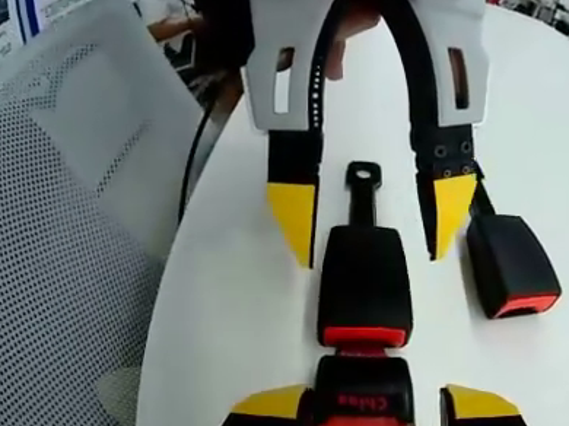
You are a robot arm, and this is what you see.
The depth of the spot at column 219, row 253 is 8.7 in.
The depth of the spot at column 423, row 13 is 3.9 in.
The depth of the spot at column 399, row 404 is 4.5 in.
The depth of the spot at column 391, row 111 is 12.6 in.
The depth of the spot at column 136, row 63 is 9.2 in.
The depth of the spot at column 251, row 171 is 10.8 in.
